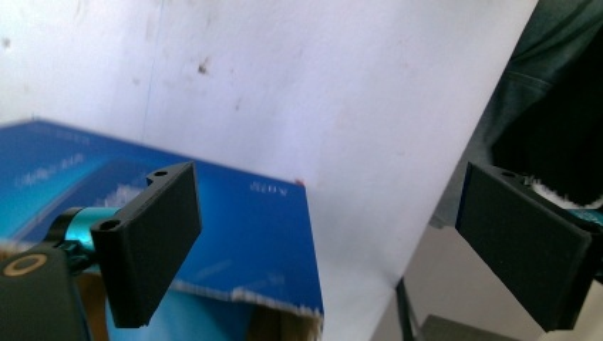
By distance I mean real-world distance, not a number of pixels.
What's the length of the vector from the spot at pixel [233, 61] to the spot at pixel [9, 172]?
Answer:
17.1 cm
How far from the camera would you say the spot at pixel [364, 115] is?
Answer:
Roughly 28.8 cm.
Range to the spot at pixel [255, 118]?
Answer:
The depth is 28.3 cm.
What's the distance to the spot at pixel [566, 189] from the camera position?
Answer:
The depth is 38.1 cm.
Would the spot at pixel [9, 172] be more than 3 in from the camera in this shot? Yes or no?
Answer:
Yes
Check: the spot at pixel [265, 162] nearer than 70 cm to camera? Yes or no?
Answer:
Yes
